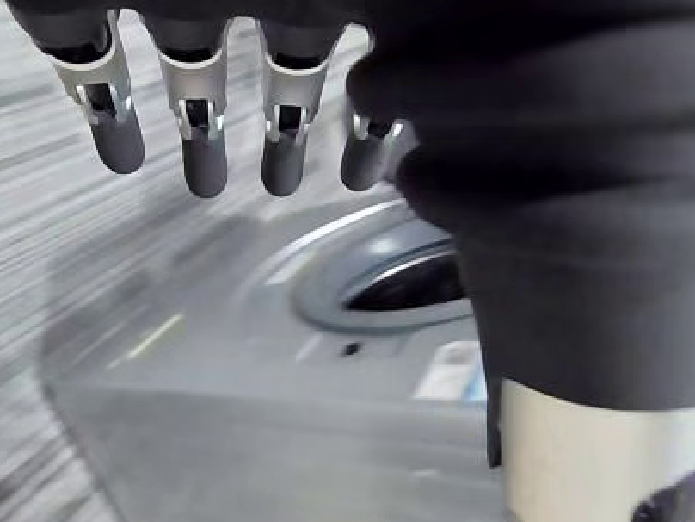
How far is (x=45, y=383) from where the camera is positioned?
0.60m

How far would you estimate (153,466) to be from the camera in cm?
61.3

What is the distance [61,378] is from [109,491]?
0.535ft

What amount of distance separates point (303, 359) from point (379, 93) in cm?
36.8

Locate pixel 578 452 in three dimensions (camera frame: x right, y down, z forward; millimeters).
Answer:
(32, 27, 75)

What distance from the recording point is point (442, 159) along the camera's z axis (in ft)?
0.22

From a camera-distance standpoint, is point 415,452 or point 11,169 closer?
point 415,452

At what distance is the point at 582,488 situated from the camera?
78mm

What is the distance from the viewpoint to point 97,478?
639mm

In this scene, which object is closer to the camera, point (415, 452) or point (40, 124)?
point (415, 452)

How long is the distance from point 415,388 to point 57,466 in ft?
1.60

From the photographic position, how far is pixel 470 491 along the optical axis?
375mm

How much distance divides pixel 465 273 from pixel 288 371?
369mm

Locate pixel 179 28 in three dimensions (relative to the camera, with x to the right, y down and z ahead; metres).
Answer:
(-0.037, -0.051, 0.112)

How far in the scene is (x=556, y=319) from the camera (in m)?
0.07

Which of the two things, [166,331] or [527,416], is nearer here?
[527,416]

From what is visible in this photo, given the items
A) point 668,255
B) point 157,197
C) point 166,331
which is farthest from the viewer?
point 157,197

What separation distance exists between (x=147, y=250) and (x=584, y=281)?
2.416ft

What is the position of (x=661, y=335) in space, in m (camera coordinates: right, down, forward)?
(0.036, 0.009, 0.063)

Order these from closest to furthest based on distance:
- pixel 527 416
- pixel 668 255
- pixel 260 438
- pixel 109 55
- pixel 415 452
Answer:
pixel 668 255, pixel 527 416, pixel 109 55, pixel 415 452, pixel 260 438

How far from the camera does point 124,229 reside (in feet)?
2.31

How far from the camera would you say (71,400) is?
625mm

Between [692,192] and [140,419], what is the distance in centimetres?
62.4
